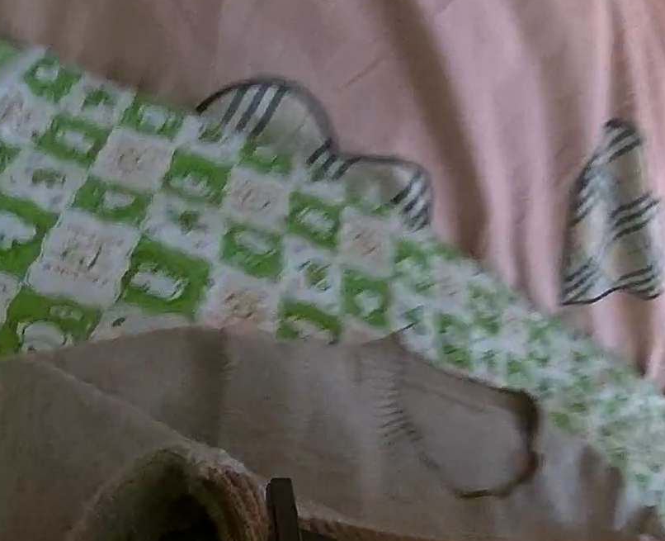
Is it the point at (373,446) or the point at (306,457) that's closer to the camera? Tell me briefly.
Closer: the point at (306,457)
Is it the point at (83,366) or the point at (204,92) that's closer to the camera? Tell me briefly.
Closer: the point at (83,366)
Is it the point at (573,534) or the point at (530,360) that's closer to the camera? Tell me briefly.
Closer: the point at (573,534)
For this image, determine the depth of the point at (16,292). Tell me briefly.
The camera is 0.194 m from the point at (16,292).
